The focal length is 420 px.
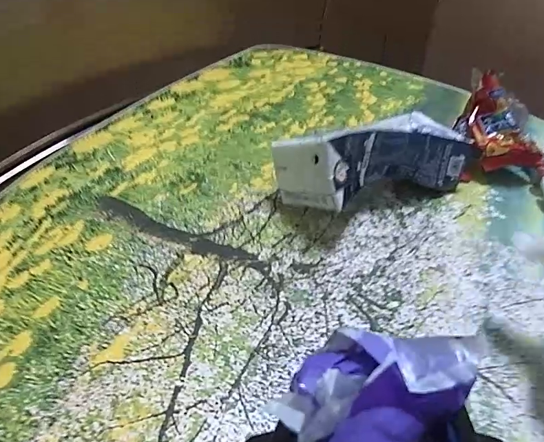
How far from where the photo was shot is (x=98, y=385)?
15.3cm

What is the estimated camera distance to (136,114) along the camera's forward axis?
356 millimetres

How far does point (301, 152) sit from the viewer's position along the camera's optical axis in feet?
0.707

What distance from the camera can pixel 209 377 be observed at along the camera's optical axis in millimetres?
159

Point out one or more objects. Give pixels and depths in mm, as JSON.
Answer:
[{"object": "red snack wrapper", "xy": [496, 129], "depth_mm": 284}, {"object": "crumpled purple wrapper", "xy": [383, 412], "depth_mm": 91}, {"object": "flattened blue-and-white milk carton", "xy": [369, 164], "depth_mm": 237}, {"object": "flower-print table", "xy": [38, 239], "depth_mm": 224}]

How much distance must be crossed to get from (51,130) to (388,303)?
36.1cm

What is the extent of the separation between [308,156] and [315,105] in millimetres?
185

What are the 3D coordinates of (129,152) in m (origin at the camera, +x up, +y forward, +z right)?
(0.053, 0.301, -0.108)

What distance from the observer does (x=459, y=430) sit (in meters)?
0.084

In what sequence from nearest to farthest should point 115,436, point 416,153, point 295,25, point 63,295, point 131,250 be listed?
point 115,436
point 63,295
point 131,250
point 416,153
point 295,25

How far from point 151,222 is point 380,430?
18.2 centimetres

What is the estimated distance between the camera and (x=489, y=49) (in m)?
1.012

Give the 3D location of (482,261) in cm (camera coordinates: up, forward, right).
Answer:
(-2.1, 21.8, 11.9)

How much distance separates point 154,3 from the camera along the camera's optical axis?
40.4 cm

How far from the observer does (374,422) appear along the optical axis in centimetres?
9.1

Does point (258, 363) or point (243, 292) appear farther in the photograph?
point (243, 292)

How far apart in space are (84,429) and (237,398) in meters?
0.064

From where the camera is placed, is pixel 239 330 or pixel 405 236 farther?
pixel 405 236
